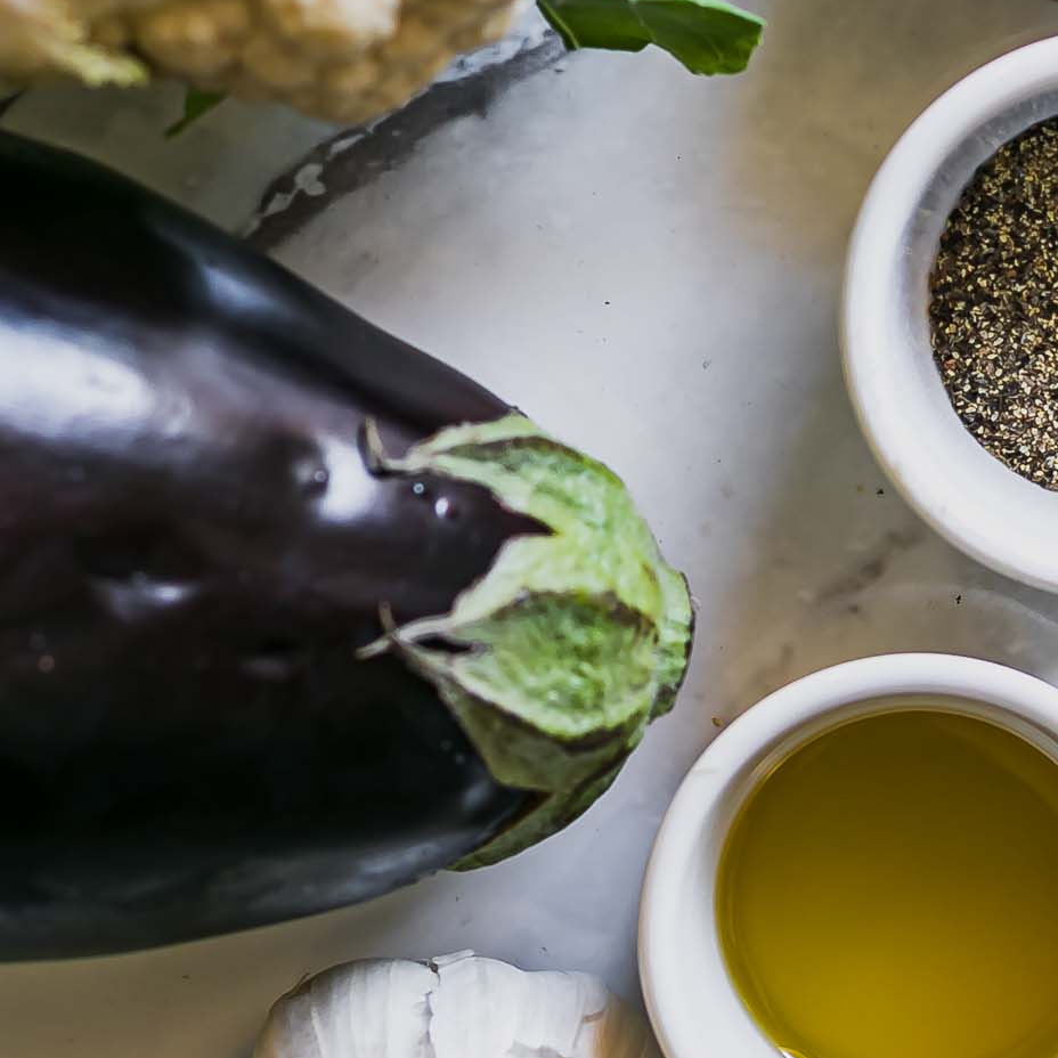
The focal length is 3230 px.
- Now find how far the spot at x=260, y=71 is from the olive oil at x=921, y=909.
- 13.2 centimeters.
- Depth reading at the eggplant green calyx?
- 34.0 centimeters.
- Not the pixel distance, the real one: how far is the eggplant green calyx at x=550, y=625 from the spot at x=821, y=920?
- 6.6 centimeters.
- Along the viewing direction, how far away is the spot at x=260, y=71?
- 32.9 centimeters.
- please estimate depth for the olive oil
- 38.5 centimeters.
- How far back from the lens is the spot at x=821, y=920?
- 38.4 centimeters.
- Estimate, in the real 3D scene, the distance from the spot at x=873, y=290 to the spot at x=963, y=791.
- 6.3 centimeters.
